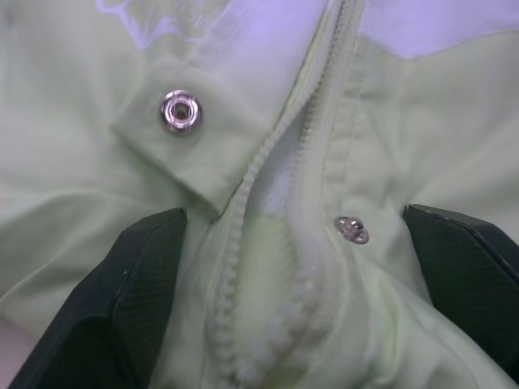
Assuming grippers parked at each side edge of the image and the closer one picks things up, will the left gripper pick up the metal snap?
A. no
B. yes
B
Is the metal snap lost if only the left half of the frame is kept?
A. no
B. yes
A
